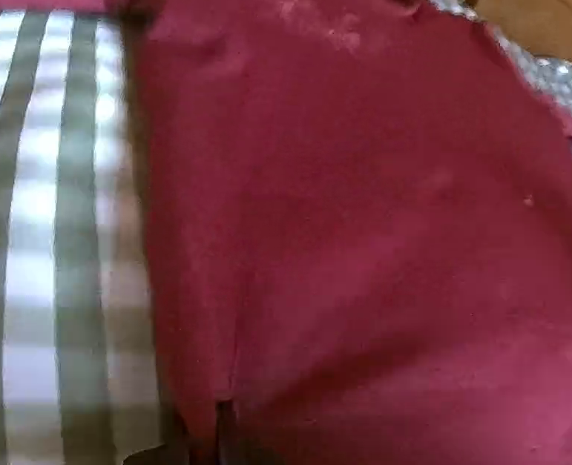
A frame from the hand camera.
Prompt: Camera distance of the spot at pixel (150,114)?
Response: around 0.172 m

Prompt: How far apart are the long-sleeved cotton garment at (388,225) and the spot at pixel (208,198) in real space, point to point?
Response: around 0.072 m

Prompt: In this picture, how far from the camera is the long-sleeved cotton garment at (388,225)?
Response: around 0.179 m

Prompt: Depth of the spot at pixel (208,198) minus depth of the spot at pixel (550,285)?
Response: around -0.054 m

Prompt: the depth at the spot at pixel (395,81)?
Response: around 0.268 m

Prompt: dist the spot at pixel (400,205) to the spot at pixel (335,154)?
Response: around 0.035 m

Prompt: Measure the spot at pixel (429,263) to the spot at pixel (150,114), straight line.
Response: around 0.123 m

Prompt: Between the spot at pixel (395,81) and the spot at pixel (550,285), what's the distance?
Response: around 0.147 m

